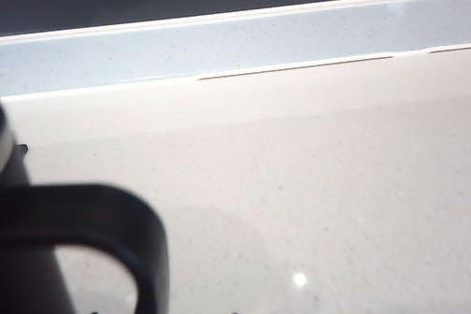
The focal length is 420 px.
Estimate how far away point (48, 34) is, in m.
0.399
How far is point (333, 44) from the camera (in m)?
0.414
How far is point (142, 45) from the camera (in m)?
0.399
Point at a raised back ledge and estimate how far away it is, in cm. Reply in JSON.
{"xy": [211, 35], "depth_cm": 40.0}
